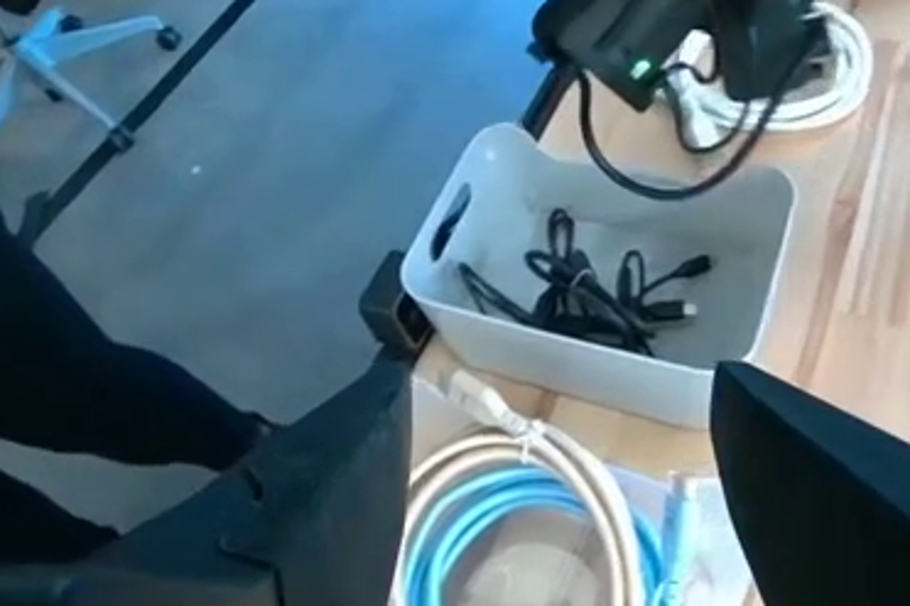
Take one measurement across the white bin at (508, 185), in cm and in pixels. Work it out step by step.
Real span ≈ 21.2 cm
Opposite edges: (428, 217), (769, 308)
Span in the image = sqrt((769 - 428)^2 + (308 - 217)^2) = 353 px
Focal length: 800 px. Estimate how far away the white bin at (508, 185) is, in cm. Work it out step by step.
Depth = focal length * real span / span in the image = 800 * 21.2 / 353 = 48.0 cm
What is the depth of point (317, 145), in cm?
193.9
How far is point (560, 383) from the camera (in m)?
0.463
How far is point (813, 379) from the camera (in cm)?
45.3
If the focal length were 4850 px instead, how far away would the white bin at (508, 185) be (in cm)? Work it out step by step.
Depth = focal length * real span / span in the image = 4850 * 21.2 / 353 = 291.3 cm
